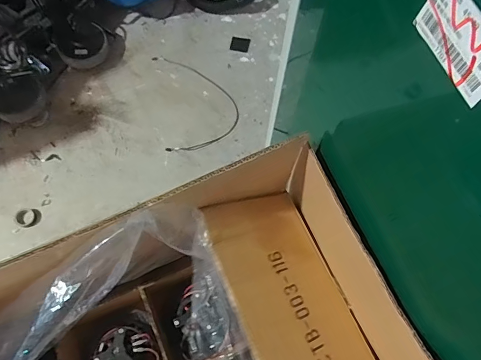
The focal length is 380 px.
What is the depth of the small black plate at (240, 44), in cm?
123.4
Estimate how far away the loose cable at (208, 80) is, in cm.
115.1
